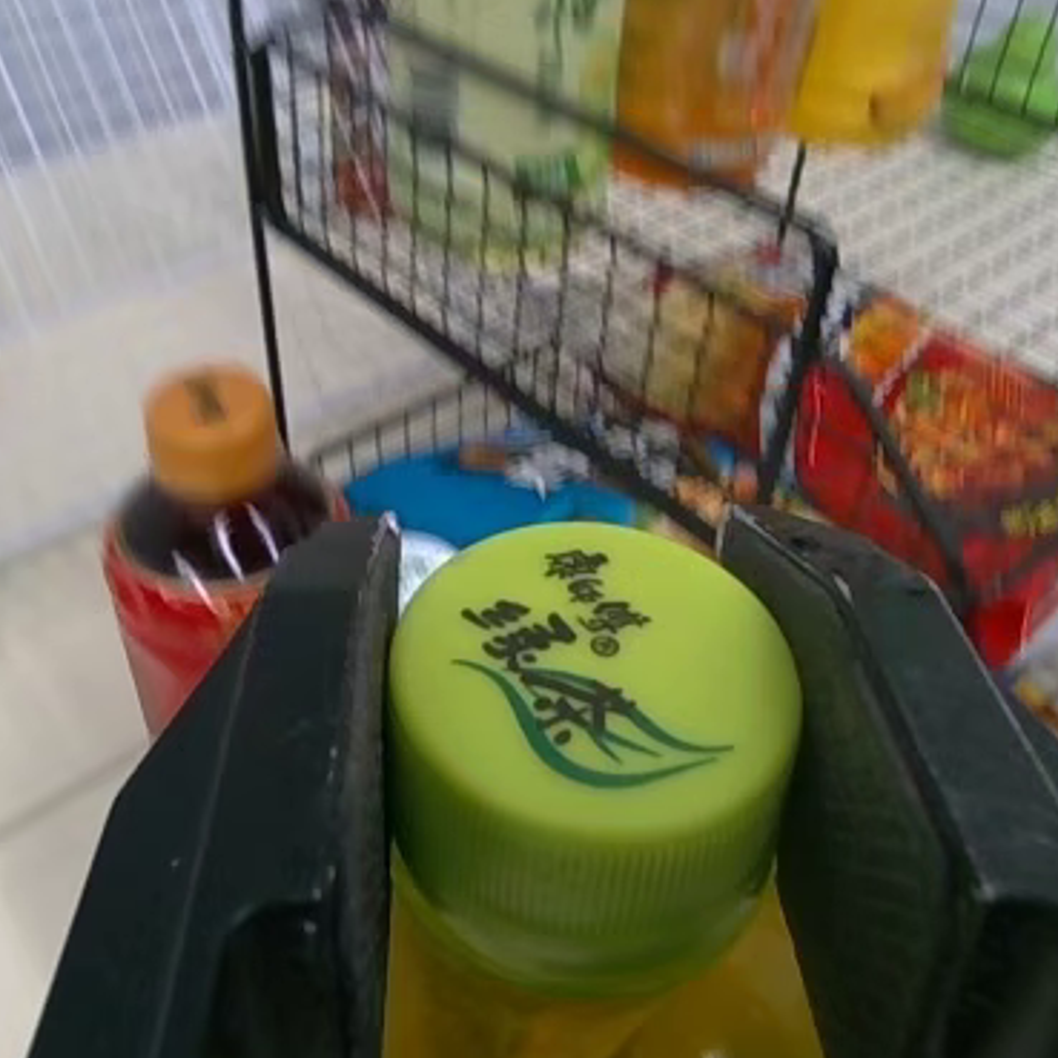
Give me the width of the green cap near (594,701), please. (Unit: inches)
1.1
